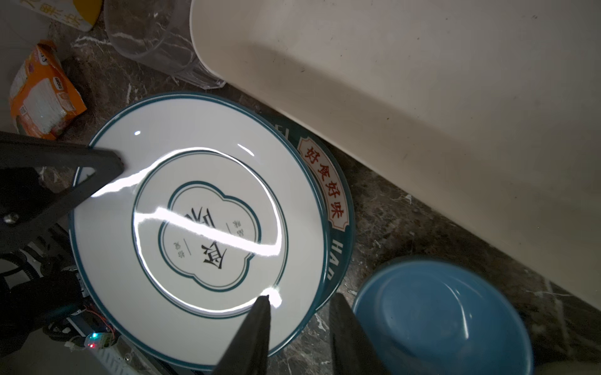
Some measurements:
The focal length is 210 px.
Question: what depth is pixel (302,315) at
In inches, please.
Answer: 5.6 inches

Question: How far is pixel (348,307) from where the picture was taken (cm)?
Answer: 8.3 centimetres

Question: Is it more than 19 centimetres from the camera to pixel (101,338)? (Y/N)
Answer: Y

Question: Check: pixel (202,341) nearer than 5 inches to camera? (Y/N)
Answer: N

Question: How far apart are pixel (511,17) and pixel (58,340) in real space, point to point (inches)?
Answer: 25.6 inches

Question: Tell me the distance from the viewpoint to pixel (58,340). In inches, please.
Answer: 12.4 inches

